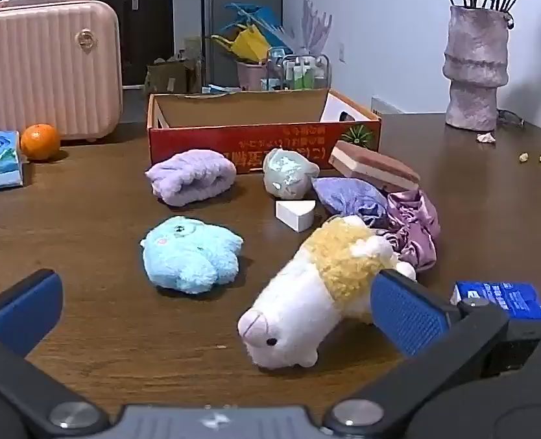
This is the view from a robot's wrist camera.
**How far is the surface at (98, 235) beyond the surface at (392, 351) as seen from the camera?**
0.145 meters

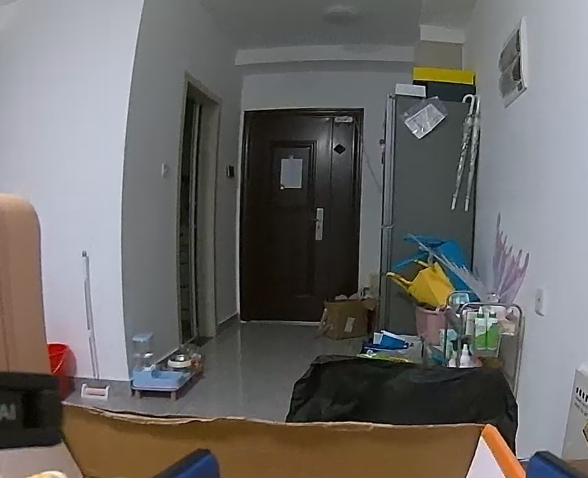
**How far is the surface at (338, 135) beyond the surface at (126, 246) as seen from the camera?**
1.939 meters

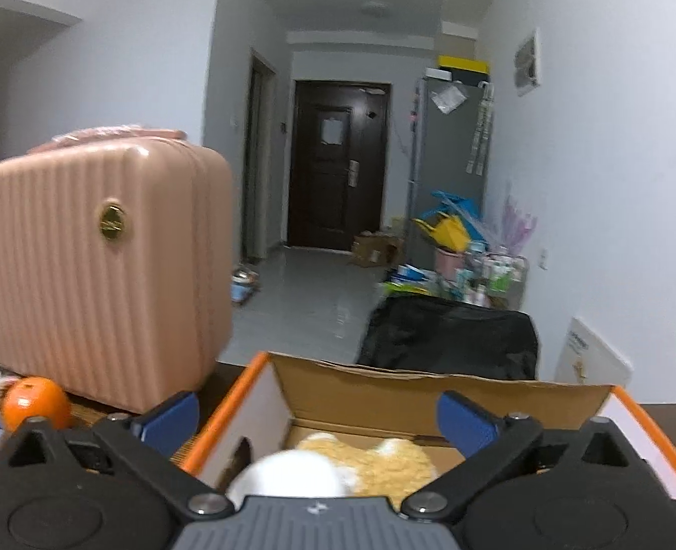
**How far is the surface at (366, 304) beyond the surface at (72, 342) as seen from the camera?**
2.668 meters

